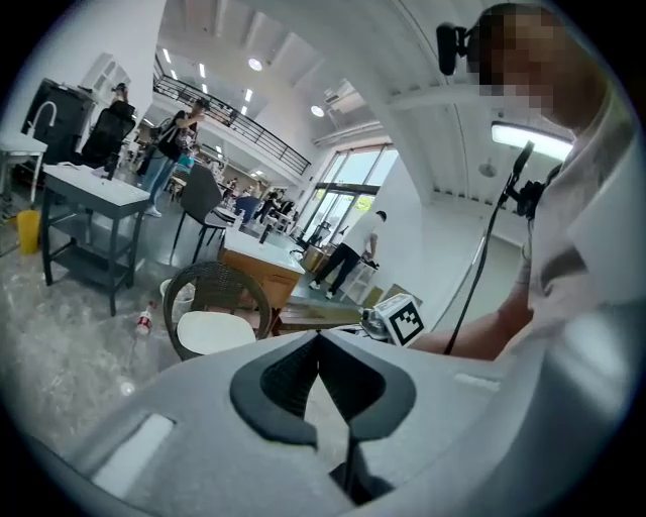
<question>How much distance lies between the spot at (378, 293) and the spot at (287, 164), point to point? I need it in feet. Answer in JSON.</question>
<answer>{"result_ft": 21.6}</answer>
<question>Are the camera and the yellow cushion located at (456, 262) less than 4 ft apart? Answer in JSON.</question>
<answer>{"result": null}</answer>
<question>depth of the chair located at (218, 281)
I need it in feet. Answer in JSON.</question>
<answer>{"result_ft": 2.5}</answer>
